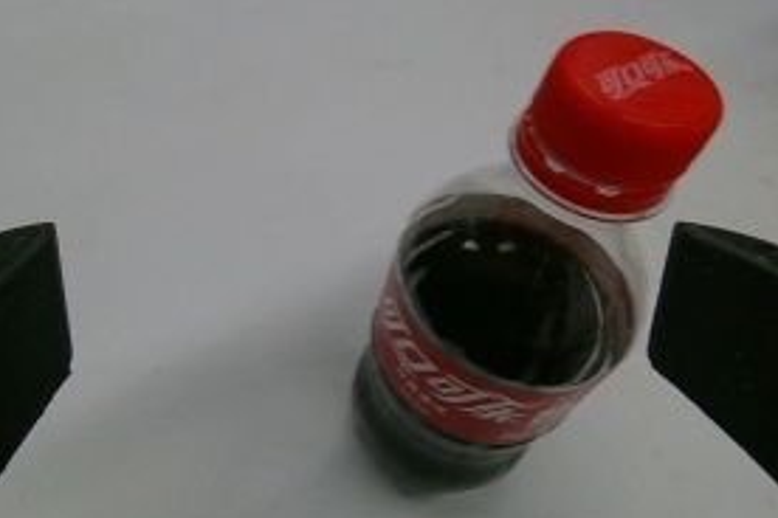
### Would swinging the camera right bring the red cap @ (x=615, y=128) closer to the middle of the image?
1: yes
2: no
1

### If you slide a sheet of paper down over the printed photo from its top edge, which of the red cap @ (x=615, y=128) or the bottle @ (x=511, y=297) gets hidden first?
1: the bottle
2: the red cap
2

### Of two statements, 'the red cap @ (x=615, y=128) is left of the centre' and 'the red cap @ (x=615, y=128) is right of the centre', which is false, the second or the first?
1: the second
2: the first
2

